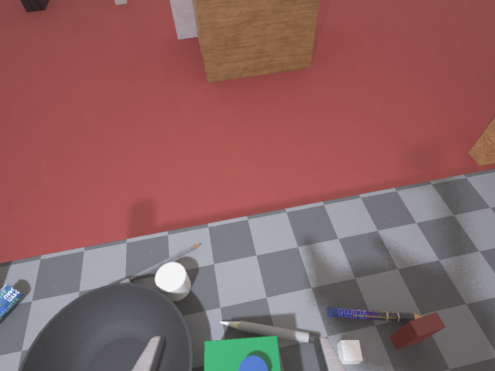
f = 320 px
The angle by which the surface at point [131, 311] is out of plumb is 47°.
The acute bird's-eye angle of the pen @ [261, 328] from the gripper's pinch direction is 10°.
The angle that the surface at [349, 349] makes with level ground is 0°.
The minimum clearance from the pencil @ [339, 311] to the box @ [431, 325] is 0.2 inches.
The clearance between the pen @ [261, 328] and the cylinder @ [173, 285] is 2.2 inches.
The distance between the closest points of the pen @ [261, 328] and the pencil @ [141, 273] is 4.1 inches.
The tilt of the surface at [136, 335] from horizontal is 6°.
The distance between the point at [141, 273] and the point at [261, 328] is 6.8 inches.
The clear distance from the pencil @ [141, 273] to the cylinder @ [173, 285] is 0.7 inches.
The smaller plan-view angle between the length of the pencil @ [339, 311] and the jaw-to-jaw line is 4°.
